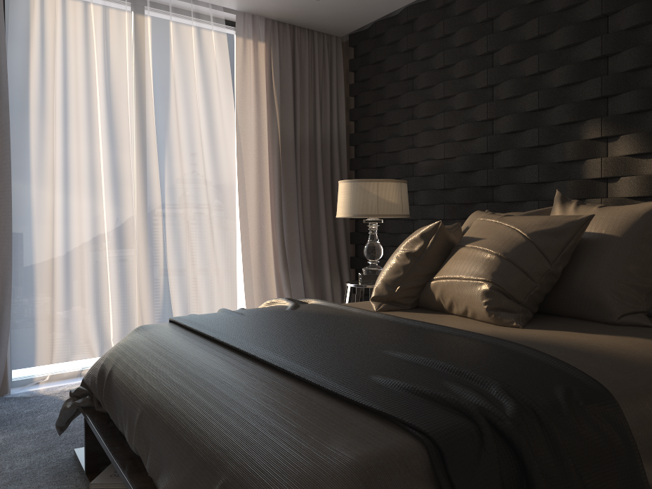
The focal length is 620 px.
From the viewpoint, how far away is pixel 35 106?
3743 millimetres

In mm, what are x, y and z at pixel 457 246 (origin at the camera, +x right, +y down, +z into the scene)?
(531, 9, 2447)

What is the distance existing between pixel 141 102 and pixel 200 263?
3.73 ft

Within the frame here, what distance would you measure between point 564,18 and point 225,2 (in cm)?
233

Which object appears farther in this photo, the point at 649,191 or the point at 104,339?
the point at 104,339

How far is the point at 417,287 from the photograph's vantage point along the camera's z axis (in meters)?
2.55

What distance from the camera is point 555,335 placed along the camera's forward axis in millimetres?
1928

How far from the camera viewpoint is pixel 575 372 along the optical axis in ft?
4.94

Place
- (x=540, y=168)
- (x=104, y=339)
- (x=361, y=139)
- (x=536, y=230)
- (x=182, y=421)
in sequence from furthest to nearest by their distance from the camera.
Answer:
(x=361, y=139) → (x=104, y=339) → (x=540, y=168) → (x=536, y=230) → (x=182, y=421)

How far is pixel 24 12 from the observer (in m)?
3.67

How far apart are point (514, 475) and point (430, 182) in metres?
3.08

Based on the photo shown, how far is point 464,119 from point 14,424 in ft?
9.79

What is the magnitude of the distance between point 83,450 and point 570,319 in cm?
207

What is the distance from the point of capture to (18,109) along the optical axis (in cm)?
367

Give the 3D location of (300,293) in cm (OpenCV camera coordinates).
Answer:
(-19, 37, 475)

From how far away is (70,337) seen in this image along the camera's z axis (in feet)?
12.8

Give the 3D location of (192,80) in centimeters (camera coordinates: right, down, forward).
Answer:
(-90, -112, 429)

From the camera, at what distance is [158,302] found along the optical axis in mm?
4201

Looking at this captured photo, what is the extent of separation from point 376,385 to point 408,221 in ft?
9.96

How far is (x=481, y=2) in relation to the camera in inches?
144

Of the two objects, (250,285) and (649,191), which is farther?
(250,285)

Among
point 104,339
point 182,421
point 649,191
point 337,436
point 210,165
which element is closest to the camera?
point 337,436

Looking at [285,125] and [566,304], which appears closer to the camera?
[566,304]
